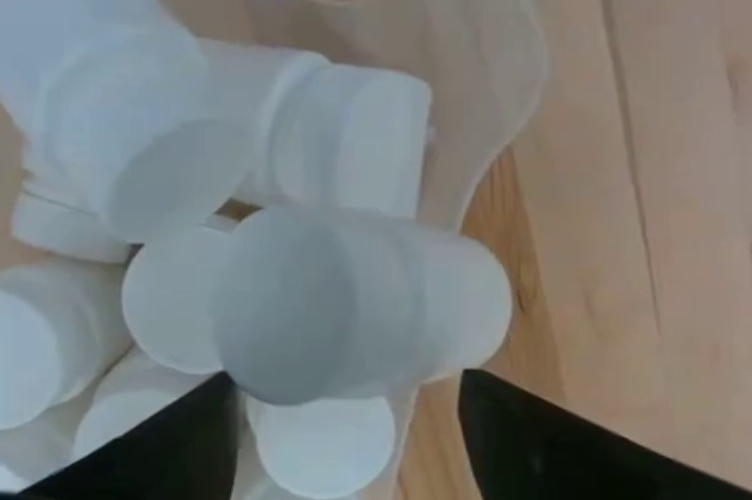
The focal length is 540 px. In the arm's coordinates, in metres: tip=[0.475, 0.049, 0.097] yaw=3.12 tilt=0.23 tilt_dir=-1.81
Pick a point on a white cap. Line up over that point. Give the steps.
White cap: pixel (176, 266)
Where the gripper would land: (321, 320)
Gap right in the picture ≈ -0.040 m
Gap up in the picture ≈ 0.025 m
Picture right, in the arm's axes = (cos(yaw), sin(yaw)) = (cos(3.12), sin(3.12)) = (-1.000, 0.022)
Picture up, in the arm's axes = (-sin(yaw), cos(yaw)) = (-0.022, -1.000)
Move = gap right × picture right + gap up × picture up = -0.040 × (-1.000, 0.022) + 0.025 × (-0.022, -1.000) = (0.039, -0.026) m
Target = tip + move = (0.475, 0.049) + (0.039, -0.026) = (0.514, 0.023) m
Distance to move = √(0.039² + (-0.026)²) = 0.047 m
Lined up to begin with (within 0.02 m)? 0.047 ≥ 0.02, so no
